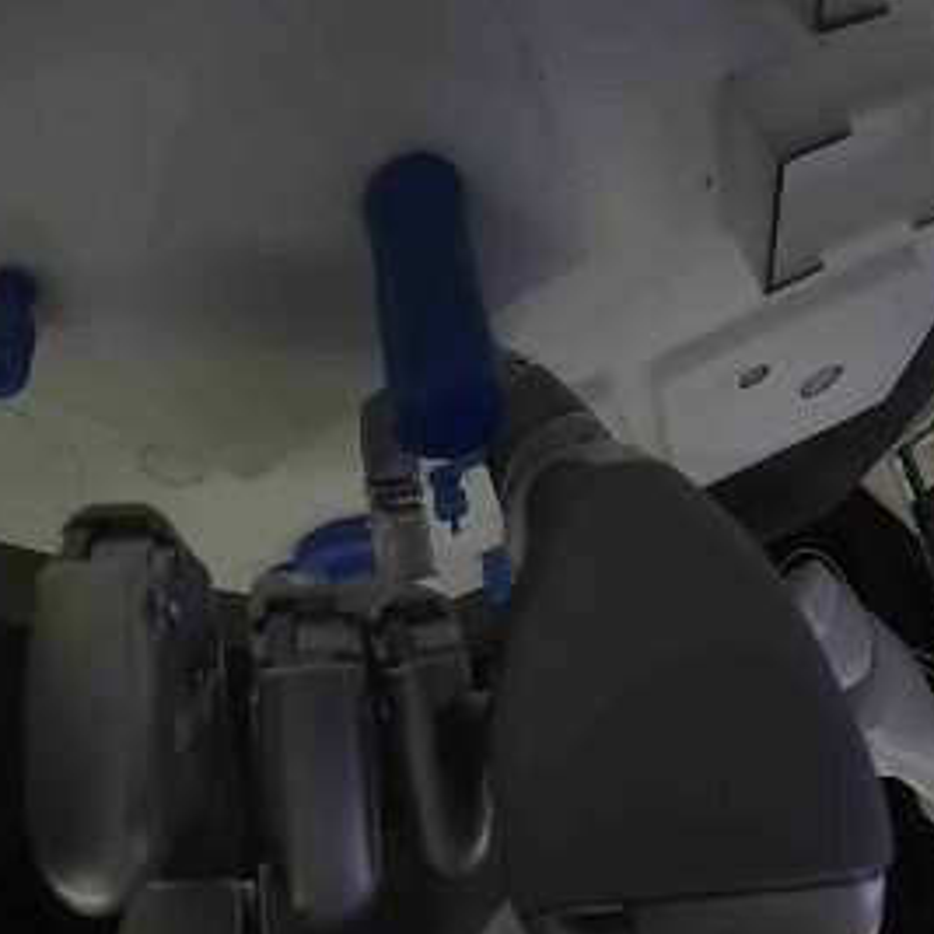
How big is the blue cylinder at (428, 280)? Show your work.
Physical size ≈ 4.1 cm
Edges: (411, 155), (454, 456)
Apparent size = √((454 − 411)² + (456 − 155)²) = 304 px
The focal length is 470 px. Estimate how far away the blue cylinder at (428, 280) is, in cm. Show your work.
Depth = focal length × physical size ÷ apparent size = 470 × 4.1 ÷ 304 = 6.3 cm
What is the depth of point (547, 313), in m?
0.129
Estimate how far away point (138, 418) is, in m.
0.093
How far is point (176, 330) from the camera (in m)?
0.077
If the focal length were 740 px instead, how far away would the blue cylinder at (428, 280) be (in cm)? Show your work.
Depth = focal length × physical size ÷ apparent size = 740 × 4.1 ÷ 304 = 10.0 cm
